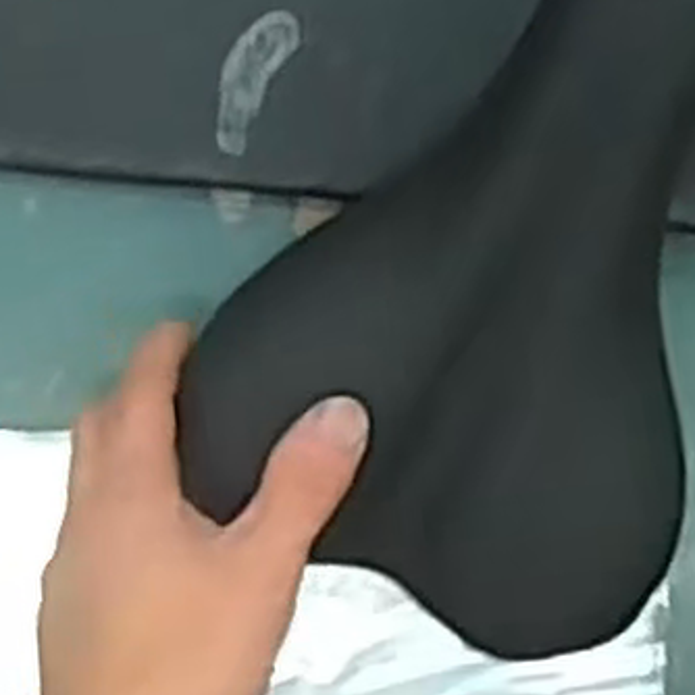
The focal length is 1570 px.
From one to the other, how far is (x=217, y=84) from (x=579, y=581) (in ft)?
0.658

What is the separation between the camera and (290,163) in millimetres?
528

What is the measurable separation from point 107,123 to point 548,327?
6.69 inches

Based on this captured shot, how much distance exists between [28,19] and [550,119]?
190 mm

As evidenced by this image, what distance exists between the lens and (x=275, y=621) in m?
0.443

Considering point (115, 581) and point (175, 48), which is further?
point (175, 48)

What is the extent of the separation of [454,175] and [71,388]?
167mm

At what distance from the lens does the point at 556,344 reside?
47.3 cm

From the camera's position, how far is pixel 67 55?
53.0cm

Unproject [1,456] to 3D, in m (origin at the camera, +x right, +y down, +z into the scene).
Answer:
(-0.138, 0.044, 0.617)

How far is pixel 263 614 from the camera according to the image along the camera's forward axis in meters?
0.439

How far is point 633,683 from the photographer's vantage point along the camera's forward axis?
0.552 m

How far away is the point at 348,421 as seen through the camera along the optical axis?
46.2 centimetres

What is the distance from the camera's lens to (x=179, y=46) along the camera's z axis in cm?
52.8

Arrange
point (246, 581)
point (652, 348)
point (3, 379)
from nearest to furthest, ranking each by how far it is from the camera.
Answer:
point (246, 581)
point (652, 348)
point (3, 379)

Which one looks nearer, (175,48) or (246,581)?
(246,581)

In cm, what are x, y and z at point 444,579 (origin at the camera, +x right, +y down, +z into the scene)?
(3.0, 7.2, 49.4)

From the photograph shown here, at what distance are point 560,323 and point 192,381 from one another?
0.379ft

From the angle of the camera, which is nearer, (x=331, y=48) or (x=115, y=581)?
(x=115, y=581)

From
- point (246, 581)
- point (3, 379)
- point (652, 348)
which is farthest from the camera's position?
point (3, 379)

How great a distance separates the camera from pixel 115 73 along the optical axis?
53.0 centimetres

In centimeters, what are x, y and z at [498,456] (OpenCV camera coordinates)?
(4.5, 3.3, 48.5)

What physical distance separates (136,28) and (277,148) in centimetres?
6.4
